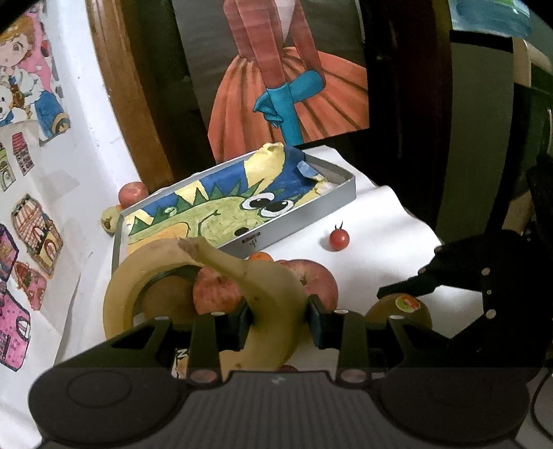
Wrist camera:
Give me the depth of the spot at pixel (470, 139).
Roughly 57 cm.

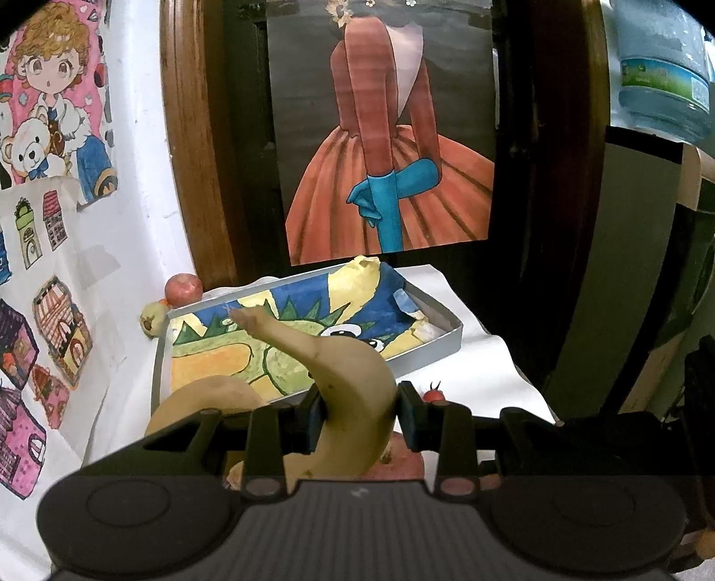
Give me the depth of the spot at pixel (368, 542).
Roughly 4 cm.

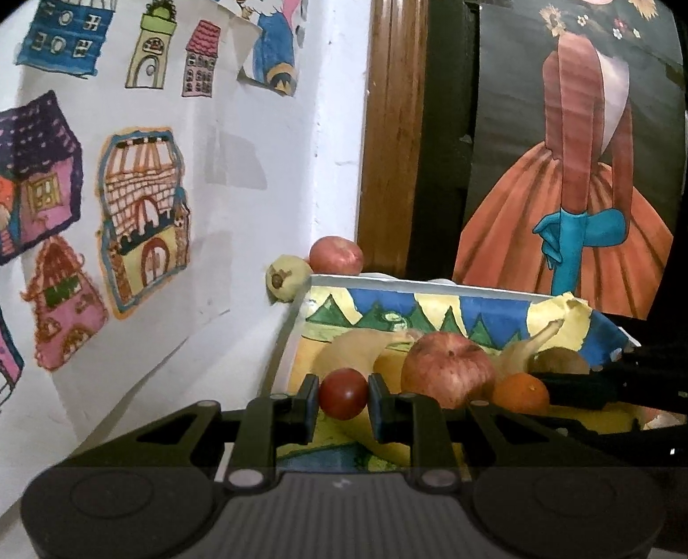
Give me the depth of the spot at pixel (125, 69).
Roughly 12 cm.

